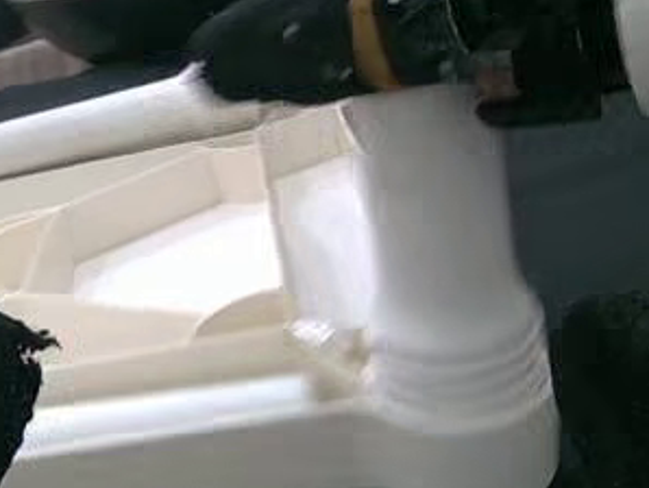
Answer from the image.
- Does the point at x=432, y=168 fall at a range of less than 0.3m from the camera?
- yes
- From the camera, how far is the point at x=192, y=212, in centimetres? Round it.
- 45cm
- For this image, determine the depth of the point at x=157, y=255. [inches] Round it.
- 16in
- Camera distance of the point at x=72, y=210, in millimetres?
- 411mm
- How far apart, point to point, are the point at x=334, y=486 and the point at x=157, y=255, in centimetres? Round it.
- 20cm
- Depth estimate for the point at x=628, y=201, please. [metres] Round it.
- 0.39m
